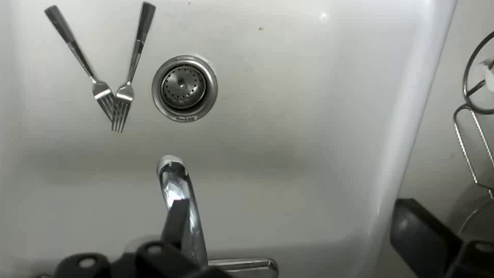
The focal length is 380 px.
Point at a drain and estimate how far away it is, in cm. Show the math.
Location: (185, 80)
Edge pixels: (180, 56), (188, 121)
Apparent span = sqrt((188 - 180)^2 + (121 - 56)^2) = 65 px
Actual span ≈ 11.1 cm
Distance from the camera = focal length * actual span / apparent span = 380 * 11.1 / 65 = 64.9 cm
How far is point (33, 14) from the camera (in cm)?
53.4
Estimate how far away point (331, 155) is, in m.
0.670
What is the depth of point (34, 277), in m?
0.493
